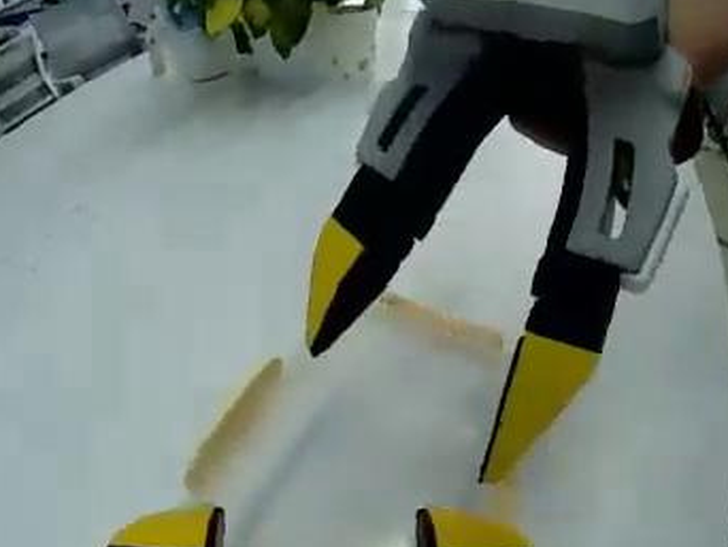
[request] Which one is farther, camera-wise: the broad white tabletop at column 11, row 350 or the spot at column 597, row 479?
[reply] The broad white tabletop at column 11, row 350
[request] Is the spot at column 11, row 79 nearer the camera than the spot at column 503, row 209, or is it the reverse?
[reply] The spot at column 503, row 209
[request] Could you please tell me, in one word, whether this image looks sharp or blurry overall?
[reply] Blurry
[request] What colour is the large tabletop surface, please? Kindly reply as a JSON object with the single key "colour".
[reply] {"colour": "white"}
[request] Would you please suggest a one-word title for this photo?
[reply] Grippers
